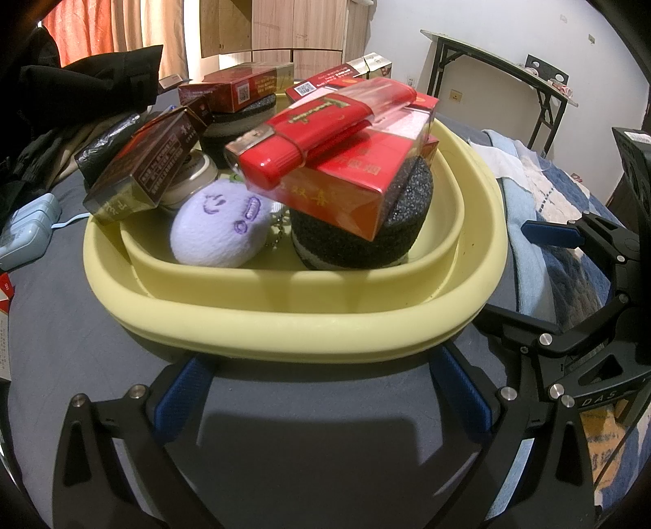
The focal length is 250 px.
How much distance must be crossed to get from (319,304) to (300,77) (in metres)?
1.799

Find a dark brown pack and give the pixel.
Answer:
(147, 163)

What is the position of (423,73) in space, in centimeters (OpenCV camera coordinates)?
(72.0, -146.7, 130.0)

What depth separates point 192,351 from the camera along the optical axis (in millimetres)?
101

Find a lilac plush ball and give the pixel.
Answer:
(220,228)

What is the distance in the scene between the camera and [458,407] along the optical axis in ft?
0.280

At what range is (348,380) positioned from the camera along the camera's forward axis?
118mm

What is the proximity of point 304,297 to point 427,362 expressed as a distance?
83 mm

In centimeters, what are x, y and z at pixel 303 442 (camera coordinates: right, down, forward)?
(-1.1, 8.1, 9.7)

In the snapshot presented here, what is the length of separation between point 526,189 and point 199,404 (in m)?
0.346

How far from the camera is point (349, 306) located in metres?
0.102

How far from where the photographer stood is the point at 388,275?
0.314 ft

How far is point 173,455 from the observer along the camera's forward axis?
0.083 meters

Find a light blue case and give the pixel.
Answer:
[25, 232]

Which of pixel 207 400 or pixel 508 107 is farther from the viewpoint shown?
pixel 508 107

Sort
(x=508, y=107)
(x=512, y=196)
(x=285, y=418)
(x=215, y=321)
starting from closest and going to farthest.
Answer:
1. (x=215, y=321)
2. (x=285, y=418)
3. (x=512, y=196)
4. (x=508, y=107)

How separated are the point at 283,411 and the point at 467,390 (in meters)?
0.084

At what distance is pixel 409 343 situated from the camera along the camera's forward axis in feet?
0.261

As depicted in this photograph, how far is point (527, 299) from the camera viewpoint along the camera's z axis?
0.148 m

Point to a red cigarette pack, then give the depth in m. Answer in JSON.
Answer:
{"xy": [354, 183], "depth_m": 0.067}

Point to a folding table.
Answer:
[496,57]

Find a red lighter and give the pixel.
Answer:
[309,130]

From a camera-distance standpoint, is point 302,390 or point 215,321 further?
point 302,390
